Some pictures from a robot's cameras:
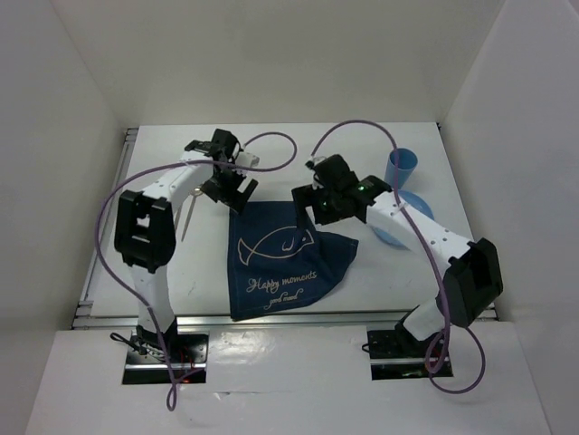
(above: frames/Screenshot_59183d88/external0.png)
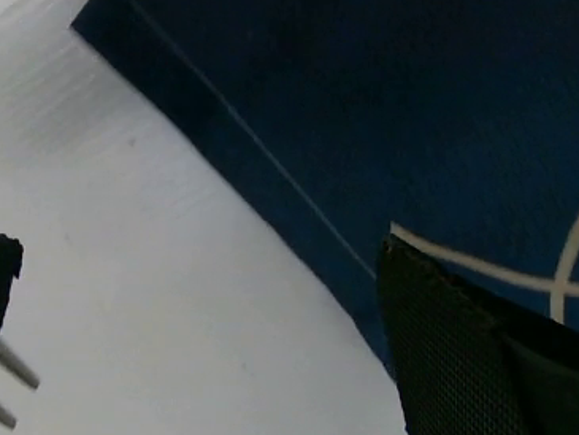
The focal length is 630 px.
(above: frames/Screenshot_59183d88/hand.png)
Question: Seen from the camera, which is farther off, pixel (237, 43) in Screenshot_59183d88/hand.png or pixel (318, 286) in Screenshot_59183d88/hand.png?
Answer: pixel (318, 286) in Screenshot_59183d88/hand.png

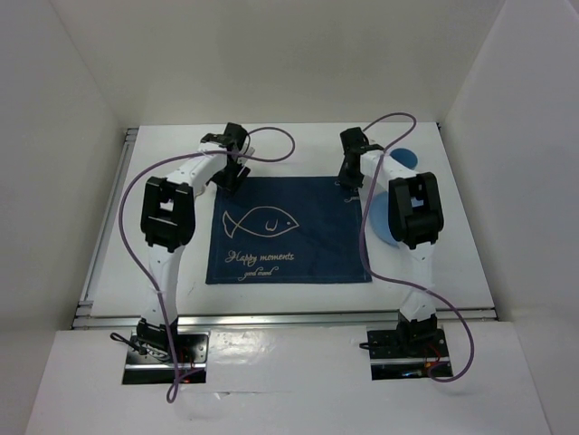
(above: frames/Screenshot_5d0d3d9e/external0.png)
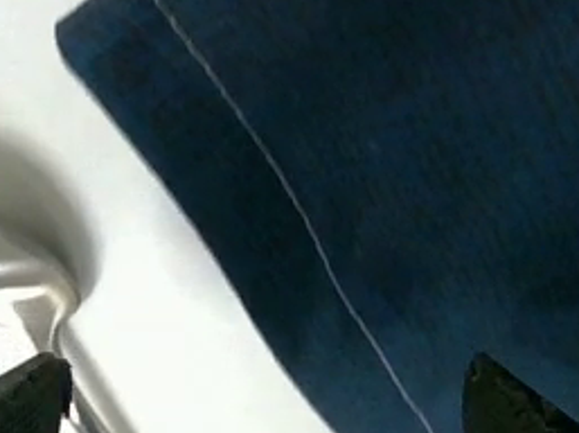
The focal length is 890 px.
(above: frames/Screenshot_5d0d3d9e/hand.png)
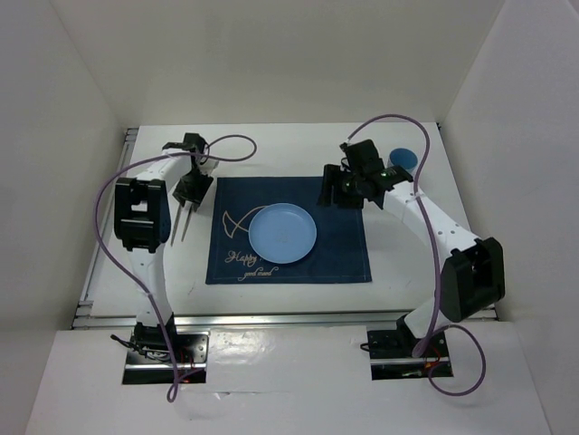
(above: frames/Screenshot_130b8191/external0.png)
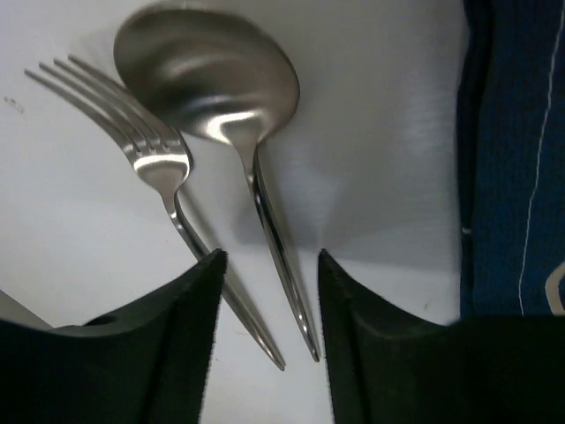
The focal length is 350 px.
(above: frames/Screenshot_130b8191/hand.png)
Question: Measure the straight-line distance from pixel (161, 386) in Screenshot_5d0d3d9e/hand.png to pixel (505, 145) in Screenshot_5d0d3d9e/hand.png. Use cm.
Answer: 10.8 centimetres

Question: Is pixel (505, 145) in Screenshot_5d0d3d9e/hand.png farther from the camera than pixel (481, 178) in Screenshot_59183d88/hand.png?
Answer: nope

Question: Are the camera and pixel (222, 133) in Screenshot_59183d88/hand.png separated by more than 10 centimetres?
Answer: yep

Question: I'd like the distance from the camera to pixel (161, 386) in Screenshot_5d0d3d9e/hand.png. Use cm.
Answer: 20.9 centimetres

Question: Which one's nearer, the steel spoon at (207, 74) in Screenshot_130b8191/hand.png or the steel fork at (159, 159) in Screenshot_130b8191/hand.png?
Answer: the steel spoon

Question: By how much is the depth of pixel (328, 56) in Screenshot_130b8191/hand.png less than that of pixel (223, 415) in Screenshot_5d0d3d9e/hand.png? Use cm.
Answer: 11.1 centimetres

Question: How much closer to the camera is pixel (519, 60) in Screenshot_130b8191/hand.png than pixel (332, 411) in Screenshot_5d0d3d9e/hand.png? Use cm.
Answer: 10.3 centimetres

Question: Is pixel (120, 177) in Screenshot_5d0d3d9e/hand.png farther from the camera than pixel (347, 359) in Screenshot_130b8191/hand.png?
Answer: yep

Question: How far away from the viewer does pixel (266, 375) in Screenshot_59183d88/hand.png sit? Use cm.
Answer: 29.6 centimetres

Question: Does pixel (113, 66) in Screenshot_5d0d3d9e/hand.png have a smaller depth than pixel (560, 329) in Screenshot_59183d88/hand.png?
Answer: nope

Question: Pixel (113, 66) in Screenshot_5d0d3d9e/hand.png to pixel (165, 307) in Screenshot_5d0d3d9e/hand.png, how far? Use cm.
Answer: 6.3 centimetres

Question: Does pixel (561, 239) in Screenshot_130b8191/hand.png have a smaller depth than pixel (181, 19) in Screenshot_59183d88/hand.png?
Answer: yep

